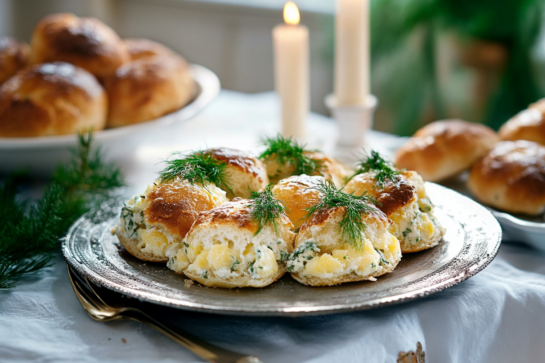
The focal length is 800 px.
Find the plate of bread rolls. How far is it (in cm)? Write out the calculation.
Location: (282, 233)
Edges: (63, 243), (501, 233)
Size in the image = sqrt((501 - 63)**2 + (243 - 233)**2) = 438 px
True size ~ 28.0 cm
Distance = focal length * true size / size in the image = 800 * 28.0 / 438 = 51.1 cm
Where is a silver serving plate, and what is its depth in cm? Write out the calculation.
Location: (291, 294)
Edges: (81, 274), (497, 251)
Size in the image = sqrt((497 - 81)**2 + (274 - 251)**2) = 417 px
True size ~ 25.9 cm
Distance = focal length * true size / size in the image = 800 * 25.9 / 417 = 49.7 cm
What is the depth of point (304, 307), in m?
0.453
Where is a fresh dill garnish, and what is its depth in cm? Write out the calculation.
Location: (351, 212)
Edges: (318, 182), (364, 229)
Size in the image = sqrt((364 - 318)**2 + (229 - 182)**2) = 66 px
True size ~ 4.1 cm
Distance = focal length * true size / size in the image = 800 * 4.1 / 66 = 49.7 cm
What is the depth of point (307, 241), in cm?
49.1
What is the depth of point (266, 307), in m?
0.455
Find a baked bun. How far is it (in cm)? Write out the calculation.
Location: (234, 248)
Edges: (167, 253), (293, 243)
Size in the image = sqrt((293 - 167)**2 + (253 - 243)**2) = 126 px
True size ~ 7.7 cm
Distance = focal length * true size / size in the image = 800 * 7.7 / 126 = 48.9 cm
